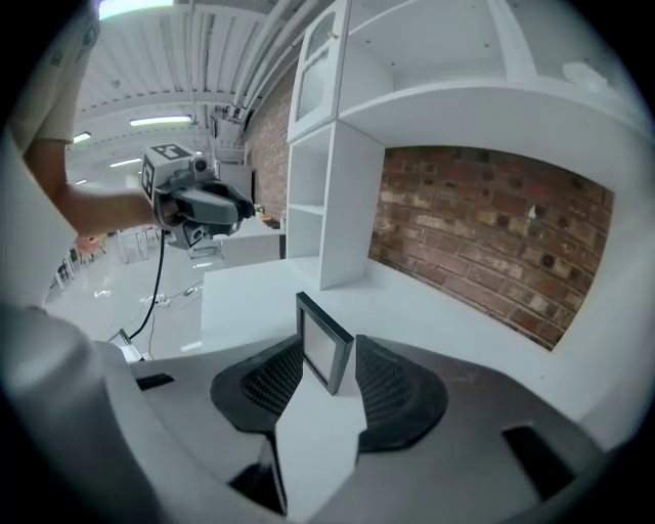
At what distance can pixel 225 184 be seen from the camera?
19.1cm

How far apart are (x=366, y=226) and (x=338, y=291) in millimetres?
255

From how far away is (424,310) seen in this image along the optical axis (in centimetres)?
45.5

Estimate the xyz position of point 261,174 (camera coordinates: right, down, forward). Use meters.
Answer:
(-0.940, -1.192, 1.877)

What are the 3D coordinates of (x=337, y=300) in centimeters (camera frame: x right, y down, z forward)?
(2.4, 12.5, 47.9)

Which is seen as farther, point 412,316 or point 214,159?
point 214,159

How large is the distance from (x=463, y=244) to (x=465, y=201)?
13.8 cm

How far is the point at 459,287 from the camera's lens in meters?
0.434

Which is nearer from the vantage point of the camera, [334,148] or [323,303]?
[334,148]

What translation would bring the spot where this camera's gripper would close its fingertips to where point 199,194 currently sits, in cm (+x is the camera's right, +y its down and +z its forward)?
(-15.7, -13.6, 4.5)

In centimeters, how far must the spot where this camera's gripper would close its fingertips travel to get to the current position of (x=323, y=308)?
34.2

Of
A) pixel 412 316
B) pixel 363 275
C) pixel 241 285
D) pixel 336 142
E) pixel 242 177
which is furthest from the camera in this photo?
pixel 242 177

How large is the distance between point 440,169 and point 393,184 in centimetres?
19.1

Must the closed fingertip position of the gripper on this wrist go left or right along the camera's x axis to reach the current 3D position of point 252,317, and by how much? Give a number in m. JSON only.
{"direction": "left", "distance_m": 0.194}

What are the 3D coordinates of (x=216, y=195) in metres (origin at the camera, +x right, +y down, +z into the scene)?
(-0.142, -0.081, 0.160)

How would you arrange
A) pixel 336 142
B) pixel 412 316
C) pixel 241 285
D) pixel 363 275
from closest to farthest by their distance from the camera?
pixel 336 142
pixel 412 316
pixel 241 285
pixel 363 275

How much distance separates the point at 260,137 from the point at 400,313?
267.3cm

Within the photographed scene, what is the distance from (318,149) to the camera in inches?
21.87

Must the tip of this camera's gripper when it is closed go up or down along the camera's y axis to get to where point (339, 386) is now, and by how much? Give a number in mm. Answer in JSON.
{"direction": "down", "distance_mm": 157}

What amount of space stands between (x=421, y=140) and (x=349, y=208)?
0.308 metres

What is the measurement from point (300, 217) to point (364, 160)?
0.363 m

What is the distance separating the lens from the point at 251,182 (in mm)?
2168

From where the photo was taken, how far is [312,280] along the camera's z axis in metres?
0.570

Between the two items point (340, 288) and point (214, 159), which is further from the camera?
point (214, 159)

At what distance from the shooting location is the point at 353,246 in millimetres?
543

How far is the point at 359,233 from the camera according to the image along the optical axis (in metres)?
0.541

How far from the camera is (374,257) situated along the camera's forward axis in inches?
27.86
